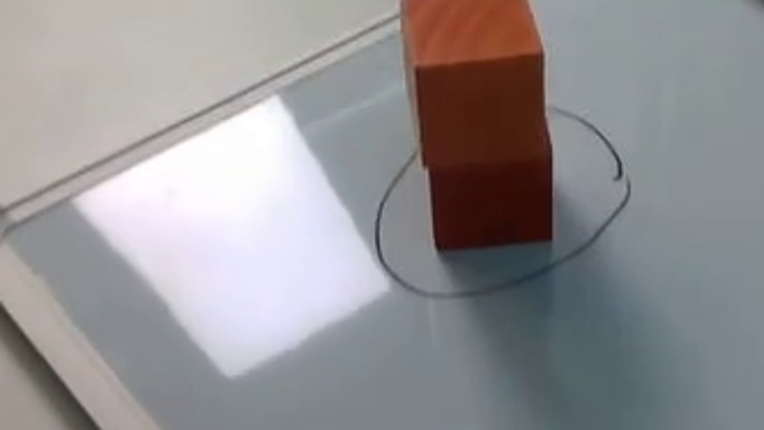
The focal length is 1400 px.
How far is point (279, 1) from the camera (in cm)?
73.8
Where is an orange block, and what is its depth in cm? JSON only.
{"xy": [470, 37], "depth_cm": 52.9}
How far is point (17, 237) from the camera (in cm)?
60.1
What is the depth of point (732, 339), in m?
0.55
